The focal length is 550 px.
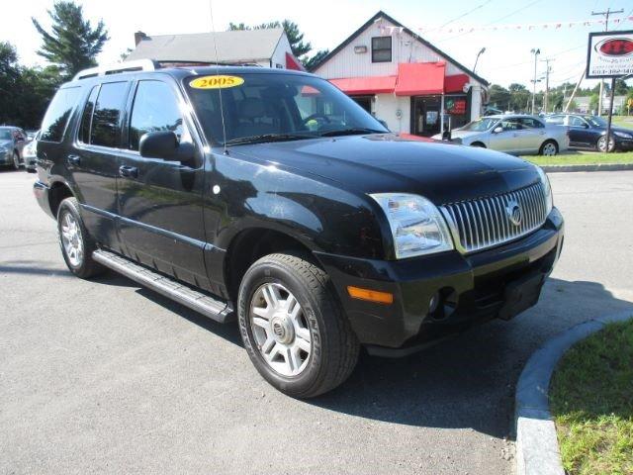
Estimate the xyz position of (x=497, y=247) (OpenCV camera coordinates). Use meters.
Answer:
(0.99, 0.06, 3.01)

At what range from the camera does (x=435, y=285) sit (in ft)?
8.66

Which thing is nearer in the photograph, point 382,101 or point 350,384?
point 350,384

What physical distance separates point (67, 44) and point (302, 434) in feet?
194

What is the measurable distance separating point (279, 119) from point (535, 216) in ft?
6.09

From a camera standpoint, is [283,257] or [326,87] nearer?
[283,257]

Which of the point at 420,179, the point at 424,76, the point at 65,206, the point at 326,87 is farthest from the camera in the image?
the point at 424,76

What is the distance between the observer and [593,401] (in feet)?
9.18

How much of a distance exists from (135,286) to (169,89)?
2.28 m

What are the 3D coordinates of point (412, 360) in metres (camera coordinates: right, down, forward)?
(0.64, 0.82, 3.67)

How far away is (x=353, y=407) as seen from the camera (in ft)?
10.3

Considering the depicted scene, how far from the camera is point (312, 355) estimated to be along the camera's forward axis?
2.98m

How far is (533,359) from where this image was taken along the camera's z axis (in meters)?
3.32

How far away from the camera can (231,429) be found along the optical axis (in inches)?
116

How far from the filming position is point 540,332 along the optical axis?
3.96 meters

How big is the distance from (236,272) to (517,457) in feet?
6.35

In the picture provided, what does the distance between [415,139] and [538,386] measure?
1.88 metres

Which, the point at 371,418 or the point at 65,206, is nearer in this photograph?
the point at 371,418

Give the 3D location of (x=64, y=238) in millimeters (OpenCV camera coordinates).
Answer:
(-2630, 16, 5742)

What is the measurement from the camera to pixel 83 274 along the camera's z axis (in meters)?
5.58

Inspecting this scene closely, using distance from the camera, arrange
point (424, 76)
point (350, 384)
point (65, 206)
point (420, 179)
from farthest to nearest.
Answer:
1. point (424, 76)
2. point (65, 206)
3. point (350, 384)
4. point (420, 179)

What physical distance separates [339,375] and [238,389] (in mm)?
730

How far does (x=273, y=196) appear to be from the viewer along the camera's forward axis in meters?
3.01
